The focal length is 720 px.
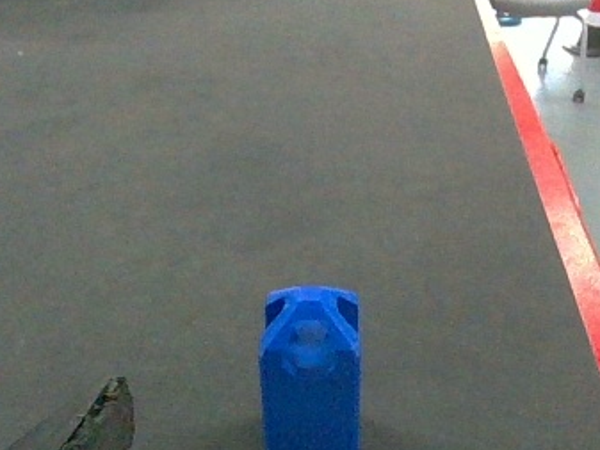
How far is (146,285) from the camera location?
50.6 cm

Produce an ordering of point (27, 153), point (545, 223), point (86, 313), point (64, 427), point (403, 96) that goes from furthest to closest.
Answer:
point (403, 96) > point (27, 153) > point (545, 223) > point (86, 313) > point (64, 427)

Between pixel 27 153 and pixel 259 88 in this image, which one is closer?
pixel 27 153

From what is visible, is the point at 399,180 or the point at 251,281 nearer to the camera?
the point at 251,281

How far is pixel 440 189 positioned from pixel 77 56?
590mm

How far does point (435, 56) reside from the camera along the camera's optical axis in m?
1.001

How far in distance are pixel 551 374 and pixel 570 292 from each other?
0.323ft

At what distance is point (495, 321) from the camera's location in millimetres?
459

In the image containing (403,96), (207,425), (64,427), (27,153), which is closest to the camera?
(64,427)

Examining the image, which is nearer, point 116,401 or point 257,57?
point 116,401

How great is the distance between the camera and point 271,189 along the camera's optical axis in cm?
64.3

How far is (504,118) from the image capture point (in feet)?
2.625

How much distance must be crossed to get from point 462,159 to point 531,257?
0.194 metres

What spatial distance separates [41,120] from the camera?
0.798m

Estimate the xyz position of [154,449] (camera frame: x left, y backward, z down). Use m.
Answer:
(0.074, -0.369, 0.115)

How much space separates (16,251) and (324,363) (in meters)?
0.329

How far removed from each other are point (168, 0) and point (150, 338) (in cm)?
96.9

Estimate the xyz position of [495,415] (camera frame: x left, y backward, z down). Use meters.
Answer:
(-0.107, -0.381, 0.105)

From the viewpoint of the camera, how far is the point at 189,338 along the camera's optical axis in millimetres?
451

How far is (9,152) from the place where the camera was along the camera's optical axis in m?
0.720

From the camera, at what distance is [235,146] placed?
2.393 feet

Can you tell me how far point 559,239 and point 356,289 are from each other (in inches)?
7.18

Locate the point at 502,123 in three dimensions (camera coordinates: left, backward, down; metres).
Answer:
(-0.227, -0.789, -0.114)
